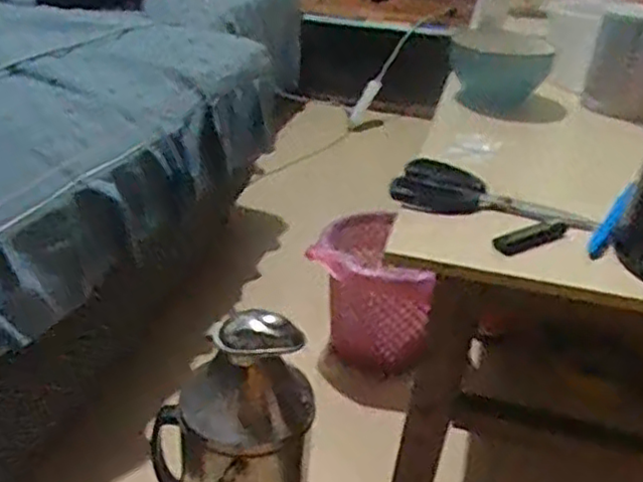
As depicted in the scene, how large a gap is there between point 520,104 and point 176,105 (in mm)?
564

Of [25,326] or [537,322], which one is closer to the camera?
[25,326]

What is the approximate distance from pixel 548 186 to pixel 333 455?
0.566 m

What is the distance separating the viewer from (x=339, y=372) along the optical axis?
1.228 m

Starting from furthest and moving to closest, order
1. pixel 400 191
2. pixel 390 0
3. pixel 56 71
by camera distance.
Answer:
pixel 390 0
pixel 56 71
pixel 400 191

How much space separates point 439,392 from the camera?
0.723m

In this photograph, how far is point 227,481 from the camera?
0.718 metres

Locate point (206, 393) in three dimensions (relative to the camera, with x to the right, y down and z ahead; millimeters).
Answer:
(-124, 165, 749)

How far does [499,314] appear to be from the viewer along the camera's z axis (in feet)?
4.033

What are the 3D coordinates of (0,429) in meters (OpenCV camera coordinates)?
(-0.385, 0.225, 0.825)

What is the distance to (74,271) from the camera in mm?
954

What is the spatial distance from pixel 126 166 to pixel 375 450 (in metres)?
0.605

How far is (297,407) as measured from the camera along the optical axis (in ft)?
2.302

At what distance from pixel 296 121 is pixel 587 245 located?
1.683 m

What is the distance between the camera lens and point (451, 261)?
57.0cm

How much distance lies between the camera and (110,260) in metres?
0.992

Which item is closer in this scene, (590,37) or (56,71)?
(590,37)

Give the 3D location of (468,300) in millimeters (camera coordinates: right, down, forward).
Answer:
(139, 56, 663)

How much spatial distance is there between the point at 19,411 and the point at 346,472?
535mm

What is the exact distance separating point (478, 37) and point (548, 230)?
0.487 m

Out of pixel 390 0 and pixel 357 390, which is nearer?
pixel 357 390

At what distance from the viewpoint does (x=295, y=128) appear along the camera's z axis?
220.1 centimetres

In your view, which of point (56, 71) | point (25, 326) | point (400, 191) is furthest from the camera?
point (56, 71)
